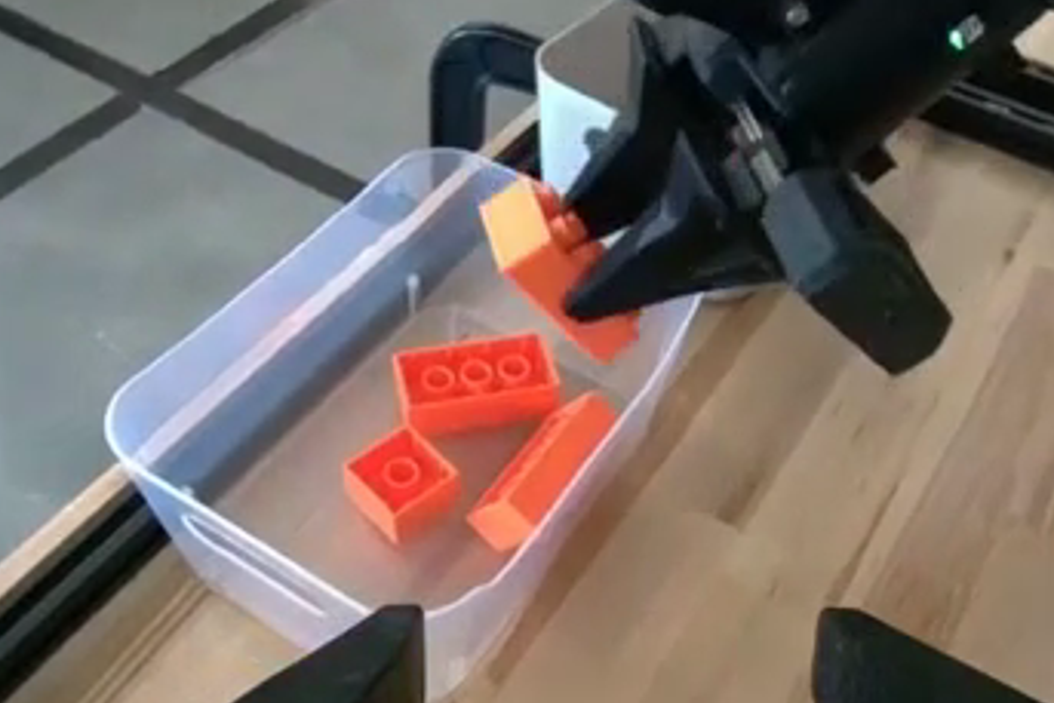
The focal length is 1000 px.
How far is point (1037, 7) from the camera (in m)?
0.241
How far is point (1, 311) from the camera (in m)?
1.542
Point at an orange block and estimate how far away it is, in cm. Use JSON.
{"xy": [511, 511], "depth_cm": 37.2}
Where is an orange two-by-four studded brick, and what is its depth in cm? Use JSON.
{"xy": [474, 385], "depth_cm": 40.9}
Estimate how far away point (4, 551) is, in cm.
129.5
